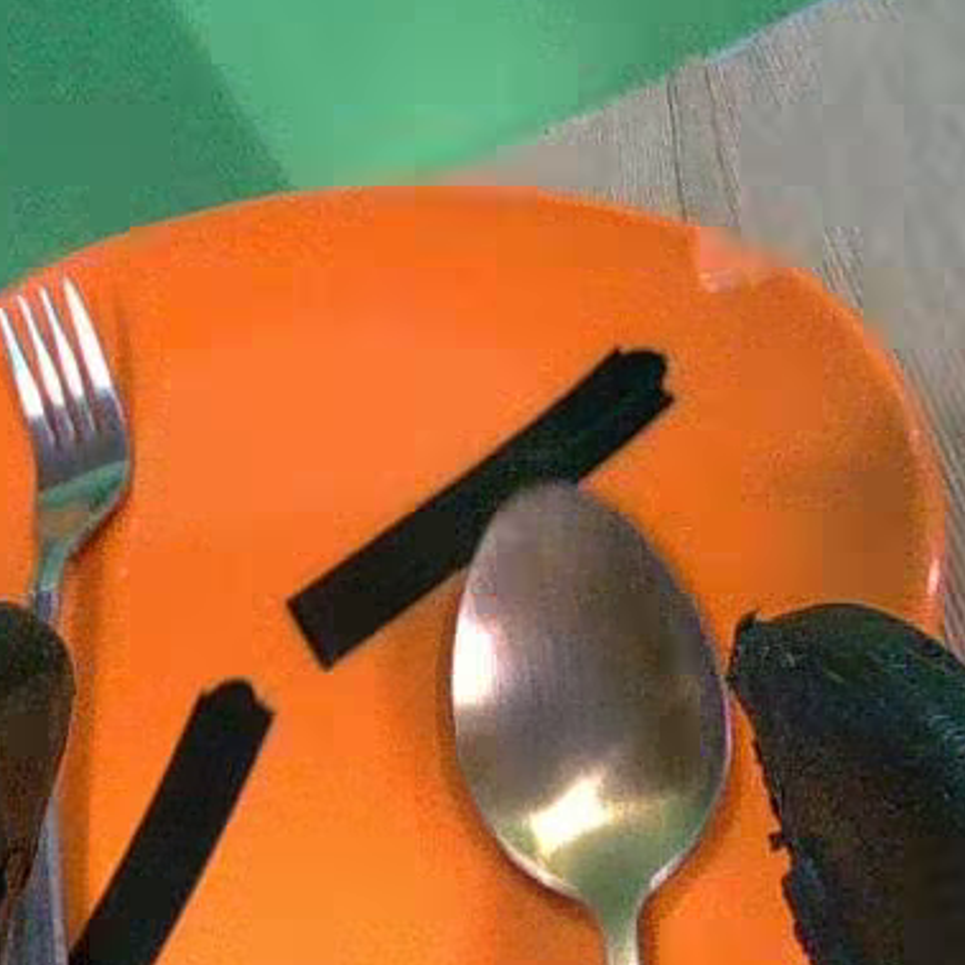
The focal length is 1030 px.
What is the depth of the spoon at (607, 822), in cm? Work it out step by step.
Real size ≈ 3.3 cm
Opposite edges: (490, 831), (714, 815)
Apparent size = √((714 − 490)² + (831 − 815)²) = 225 px
Depth = focal length × real size / apparent size = 1030 × 3.3 / 225 = 15.1 cm
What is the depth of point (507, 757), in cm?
16.4
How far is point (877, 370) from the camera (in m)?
0.175
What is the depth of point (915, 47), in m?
0.257
